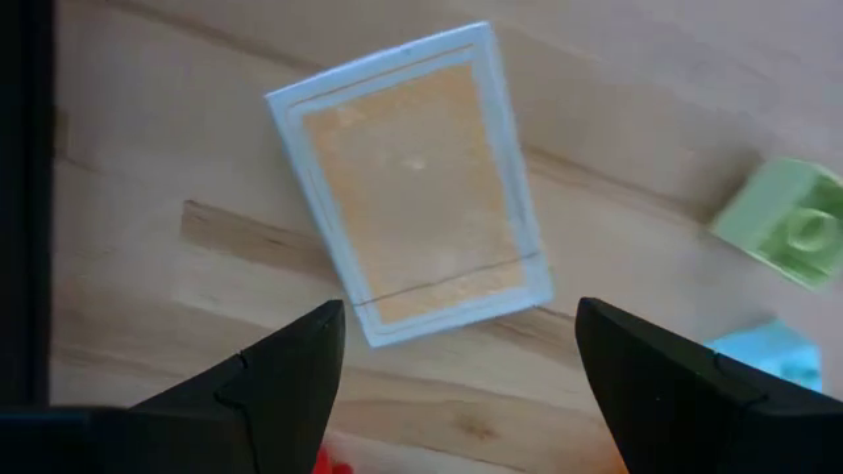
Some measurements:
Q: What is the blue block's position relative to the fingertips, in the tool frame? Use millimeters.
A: 120 right, 37 down and 40 forward
